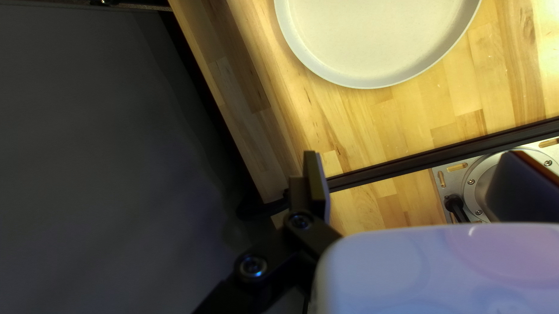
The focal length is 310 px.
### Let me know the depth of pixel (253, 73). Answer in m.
0.473 m.

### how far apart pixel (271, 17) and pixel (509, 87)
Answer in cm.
33.3 cm

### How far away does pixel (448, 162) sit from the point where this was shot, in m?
Close to 0.457 m.

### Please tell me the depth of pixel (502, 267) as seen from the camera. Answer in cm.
Its depth is about 6.9 cm.

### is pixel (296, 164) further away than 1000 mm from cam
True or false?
False.

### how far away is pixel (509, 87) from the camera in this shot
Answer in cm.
41.2 cm.

